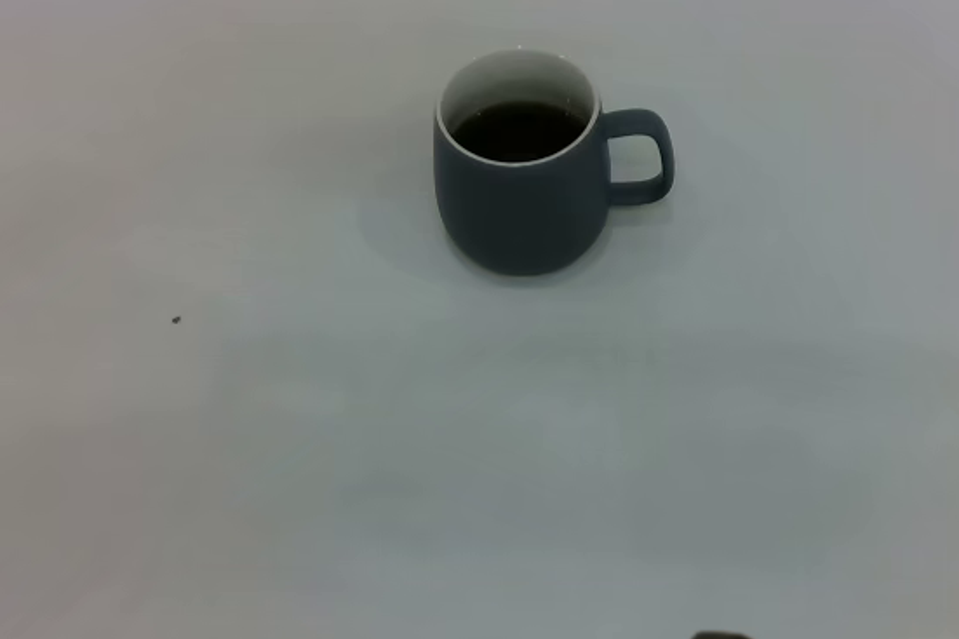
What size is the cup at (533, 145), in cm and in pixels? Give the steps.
True span ≈ 10.9 cm
Edge pixels: (474, 62), (596, 235)
Span in the image = √((596 − 474)² + (235 − 62)²) = 212 px
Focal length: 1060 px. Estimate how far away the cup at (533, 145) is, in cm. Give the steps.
Depth = focal length × true span ÷ span in the image = 1060 × 10.9 ÷ 212 = 54.5 cm
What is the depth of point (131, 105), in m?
0.634
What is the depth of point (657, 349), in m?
0.553
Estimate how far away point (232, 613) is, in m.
0.482
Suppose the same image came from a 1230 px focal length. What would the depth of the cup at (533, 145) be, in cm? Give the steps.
Depth = focal length × true span ÷ span in the image = 1230 × 10.9 ÷ 212 = 63.2 cm
